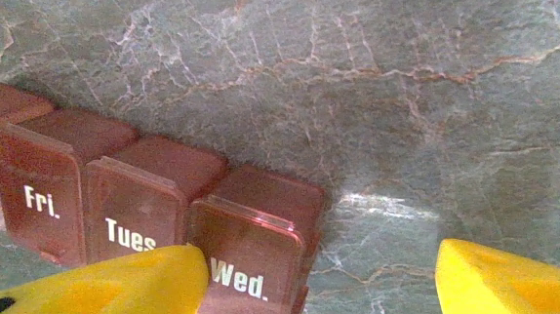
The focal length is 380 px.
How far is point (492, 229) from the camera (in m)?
0.091
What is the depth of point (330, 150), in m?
0.096
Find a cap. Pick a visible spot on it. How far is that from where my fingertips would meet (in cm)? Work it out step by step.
Where the fingertips would meet: pixel (317, 257), depth ≈ 9.3 cm
Cap: pixel (141, 189), depth ≈ 8.7 cm
Forward = object depth − fingertip depth = 8.7 − 9.3 = -0.6 cm
Right of the fingertips ≈ -4.1 cm
Down from the fingertips ≈ -1.8 cm
Straight-line distance = √(forward² + right² + down²) = √((-0.6)² + (-4.1)² + (-1.8)²) = 4.5 cm
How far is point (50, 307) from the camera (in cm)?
6.3
